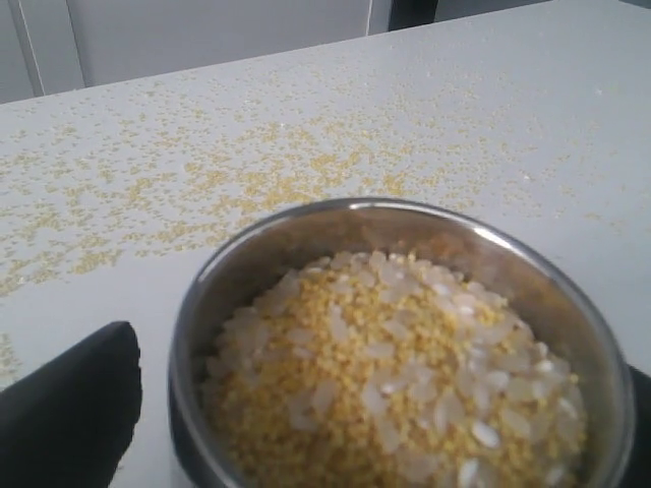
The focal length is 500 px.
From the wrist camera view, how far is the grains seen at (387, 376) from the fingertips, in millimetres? Close to 44 millimetres.
